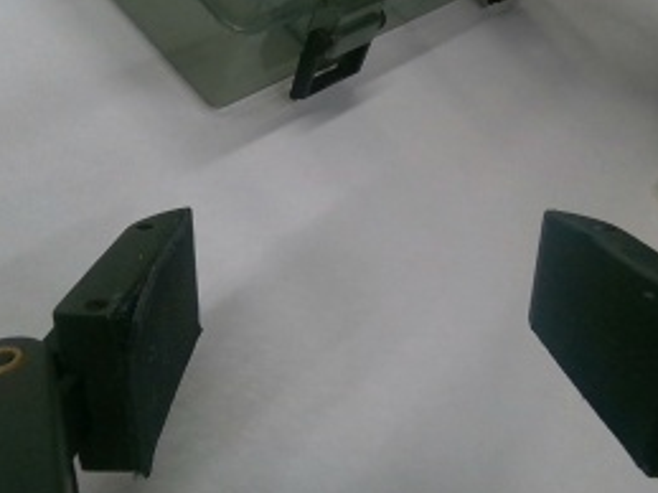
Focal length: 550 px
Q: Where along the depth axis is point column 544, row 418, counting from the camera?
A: 15 centimeters
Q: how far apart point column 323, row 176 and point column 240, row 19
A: 5 centimeters
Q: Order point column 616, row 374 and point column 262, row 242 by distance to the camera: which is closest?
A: point column 616, row 374
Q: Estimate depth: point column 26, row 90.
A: 14 centimeters
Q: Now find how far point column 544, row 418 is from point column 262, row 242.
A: 9 centimeters
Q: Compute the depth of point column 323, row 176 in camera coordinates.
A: 16 centimeters
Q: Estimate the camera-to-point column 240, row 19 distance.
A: 13 centimeters
